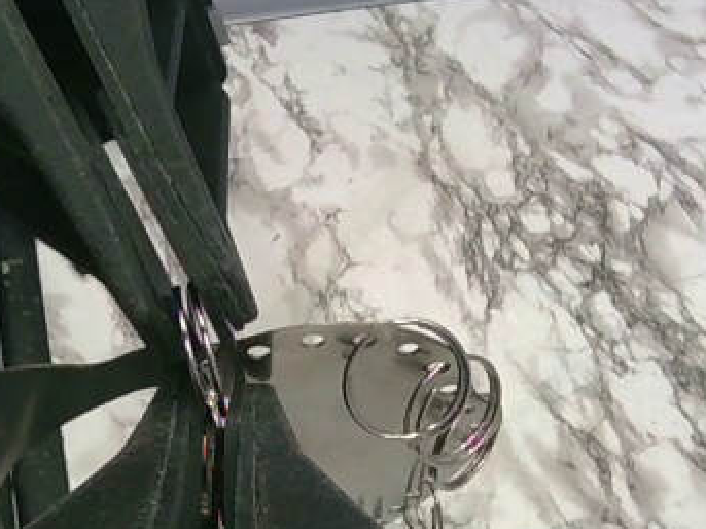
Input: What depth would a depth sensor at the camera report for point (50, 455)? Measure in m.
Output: 0.453
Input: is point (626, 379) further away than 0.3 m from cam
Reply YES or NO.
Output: YES
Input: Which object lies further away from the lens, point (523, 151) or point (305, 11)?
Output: point (305, 11)
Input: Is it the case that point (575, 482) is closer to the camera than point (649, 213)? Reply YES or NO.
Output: YES
